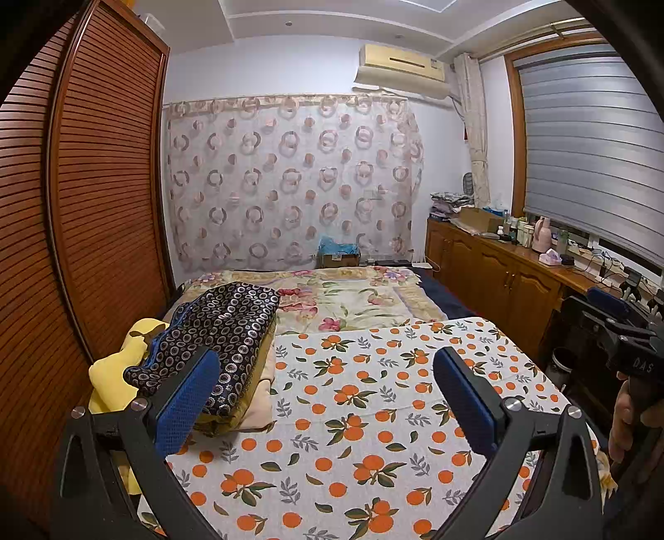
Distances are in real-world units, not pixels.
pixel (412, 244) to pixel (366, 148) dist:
95 cm.
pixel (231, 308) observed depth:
45 cm.
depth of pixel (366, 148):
190 cm.
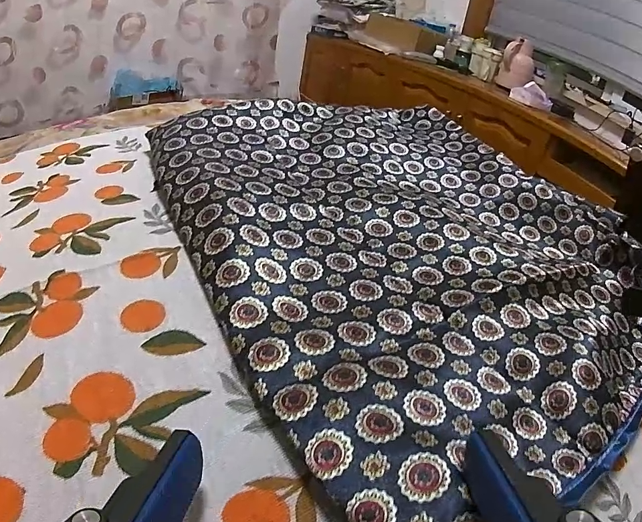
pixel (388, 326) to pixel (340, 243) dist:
6 cm.
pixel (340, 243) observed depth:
21 cm.
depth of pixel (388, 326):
17 cm.
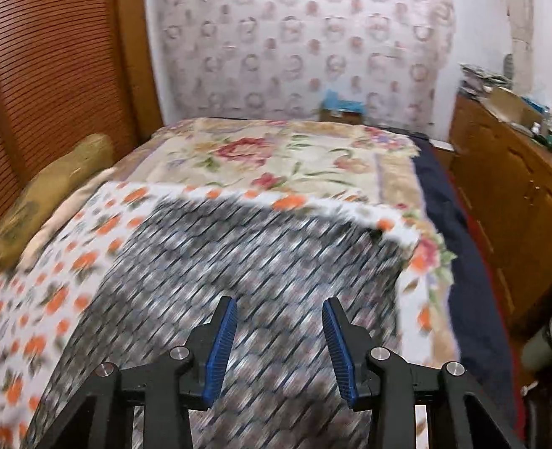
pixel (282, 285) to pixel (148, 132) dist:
141 cm.
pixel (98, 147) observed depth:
38 cm.
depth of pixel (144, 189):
37 cm.
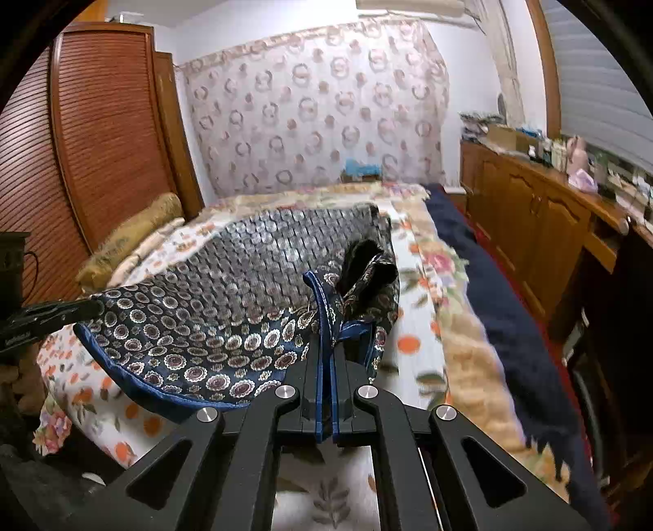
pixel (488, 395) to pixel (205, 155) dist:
256 cm.
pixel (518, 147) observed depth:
103 cm.
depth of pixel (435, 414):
7 cm.
